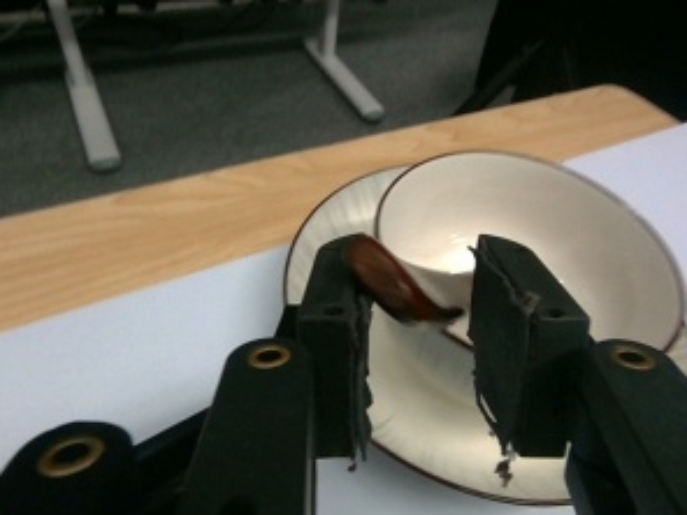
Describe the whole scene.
Two black gripper jaws reach over a cream bowl resting on a plate-like dish, with a glossy reddish-brown object near the left jaw. The dishes sit on a white surface laid over a light wooden table. Behind the table are a dark carpeted floor and pale metal furniture legs.

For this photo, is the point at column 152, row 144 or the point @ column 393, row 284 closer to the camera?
point @ column 393, row 284

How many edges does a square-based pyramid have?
Eight

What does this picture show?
A dark gripper is positioned over pale, dark-rimmed dishes on a table, with a shiny reddish-brown object by one of its jaws.

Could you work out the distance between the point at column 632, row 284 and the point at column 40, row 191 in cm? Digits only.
129.6

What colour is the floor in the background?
Dark greenish grey

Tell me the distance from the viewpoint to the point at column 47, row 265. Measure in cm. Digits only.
27.0

